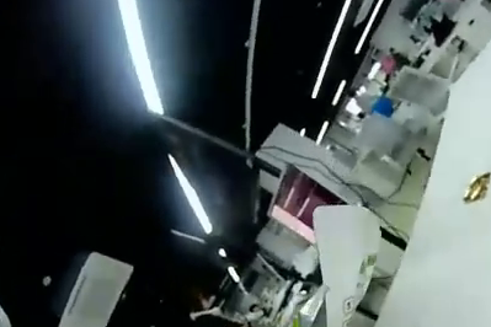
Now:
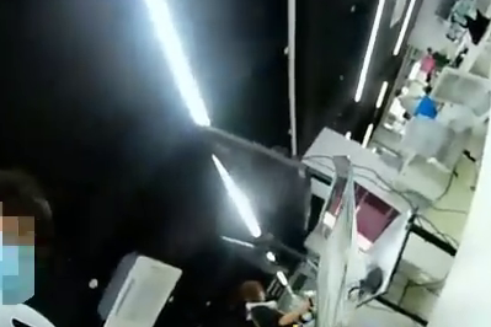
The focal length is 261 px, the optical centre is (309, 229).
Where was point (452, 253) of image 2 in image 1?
[402, 247]
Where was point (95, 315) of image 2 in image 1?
[50, 314]
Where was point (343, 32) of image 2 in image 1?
[306, 29]
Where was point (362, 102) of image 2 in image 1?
[318, 99]
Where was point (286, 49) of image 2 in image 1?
[246, 42]
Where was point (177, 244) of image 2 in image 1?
[129, 238]
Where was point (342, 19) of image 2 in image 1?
[307, 14]
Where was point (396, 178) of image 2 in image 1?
[349, 174]
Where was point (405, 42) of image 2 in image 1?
[367, 41]
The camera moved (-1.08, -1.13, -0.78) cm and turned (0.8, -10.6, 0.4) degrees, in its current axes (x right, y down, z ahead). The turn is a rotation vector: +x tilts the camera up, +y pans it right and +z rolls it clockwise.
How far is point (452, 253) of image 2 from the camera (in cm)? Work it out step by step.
In image 1: (402, 247)
Lens distortion: too large to triangulate
Depth ≈ 82.2 cm
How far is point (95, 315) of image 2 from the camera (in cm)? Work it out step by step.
In image 1: (50, 314)
Lens distortion: too large to triangulate
Depth ≈ 179.6 cm
